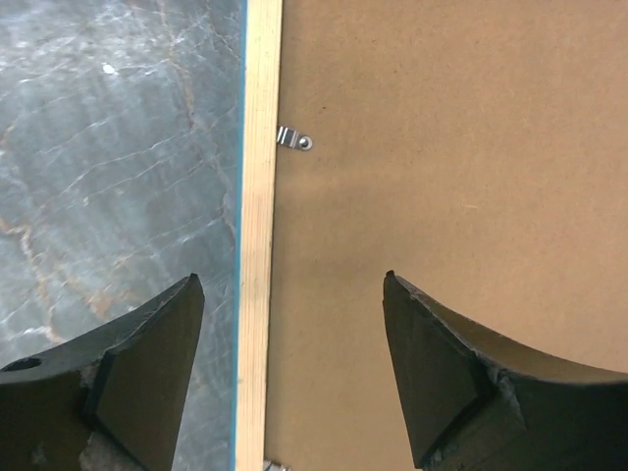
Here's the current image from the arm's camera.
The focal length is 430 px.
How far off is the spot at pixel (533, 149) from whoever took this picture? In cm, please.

23.5

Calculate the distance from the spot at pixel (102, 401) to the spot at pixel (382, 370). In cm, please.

19.0

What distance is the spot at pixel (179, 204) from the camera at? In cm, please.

19.7

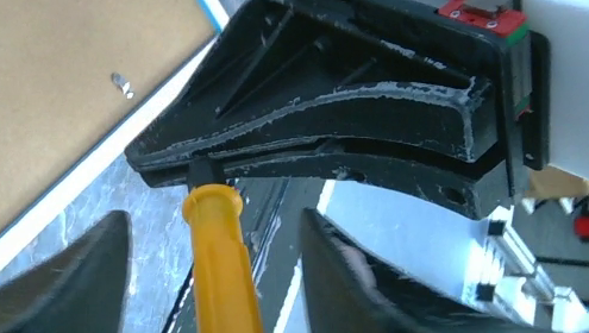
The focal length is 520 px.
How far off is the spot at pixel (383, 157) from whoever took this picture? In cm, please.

16.2

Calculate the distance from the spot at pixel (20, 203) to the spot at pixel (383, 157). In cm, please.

26.8

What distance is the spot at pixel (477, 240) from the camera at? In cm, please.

87.1

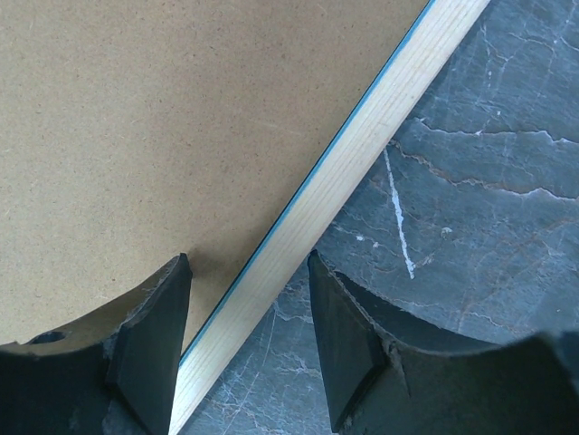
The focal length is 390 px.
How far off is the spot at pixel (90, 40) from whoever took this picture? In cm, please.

13.5

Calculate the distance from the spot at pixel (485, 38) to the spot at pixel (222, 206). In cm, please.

11.6

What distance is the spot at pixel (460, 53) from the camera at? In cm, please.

15.1

